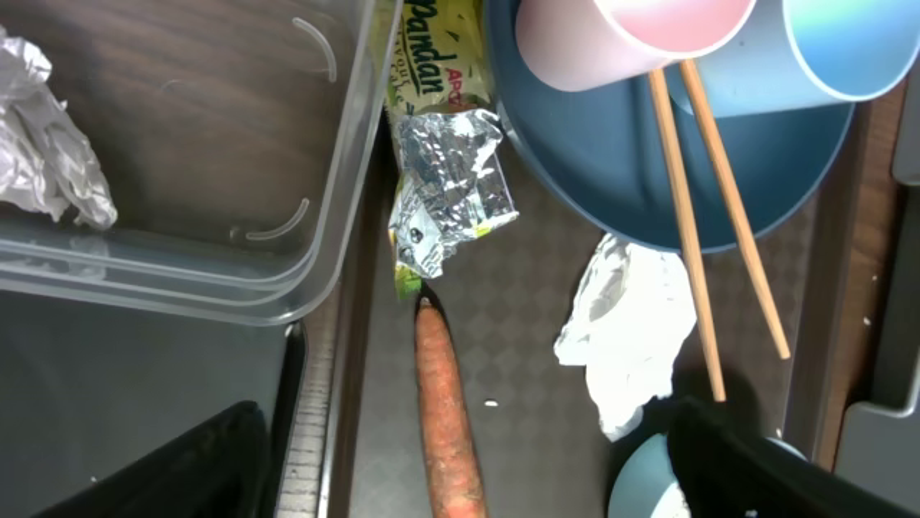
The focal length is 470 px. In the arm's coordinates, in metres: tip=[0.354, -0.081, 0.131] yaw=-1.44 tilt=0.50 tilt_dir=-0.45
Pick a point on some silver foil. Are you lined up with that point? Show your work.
Silver foil: at (454, 203)
Where the gripper would land: (379, 315)
Offset right in the image ≈ 0.035 m
Offset up in the image ≈ 0.055 m
Image right, in the arm's axes = (cos(yaw), sin(yaw)) = (cos(-1.44), sin(-1.44)) = (0.130, -0.991)
Image up, in the arm's axes = (-sin(yaw), cos(yaw)) = (0.991, 0.130)
Move = offset right × image right + offset up × image up = 0.035 × (0.130, -0.991) + 0.055 × (0.991, 0.130) = (0.059, -0.028) m
Target = tip + move = (0.354, -0.081) + (0.059, -0.028) = (0.413, -0.109) m
Distance to move = √(0.059² + (-0.028)²) = 0.065 m
Lined up (within 0.02 m)? 0.065 ≥ 0.02, so no
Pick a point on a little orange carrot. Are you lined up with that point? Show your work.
Little orange carrot: at (454, 484)
Where the gripper would land: (379, 315)
Offset right in the image ≈ 0.032 m
Offset up in the image ≈ -0.076 m
Image right, in the arm's axes = (cos(yaw), sin(yaw)) = (cos(-1.44), sin(-1.44)) = (0.130, -0.991)
Image up, in the arm's axes = (-sin(yaw), cos(yaw)) = (0.991, 0.130)
Move = offset right × image right + offset up × image up = 0.032 × (0.130, -0.991) + (-0.076) × (0.991, 0.130) = (-0.071, -0.042) m
Target = tip + move = (0.354, -0.081) + (-0.071, -0.042) = (0.283, -0.123) m
Distance to move = √((-0.071)² + (-0.042)²) = 0.082 m
Lined up (within 0.02 m)? 0.082 ≥ 0.02, so no
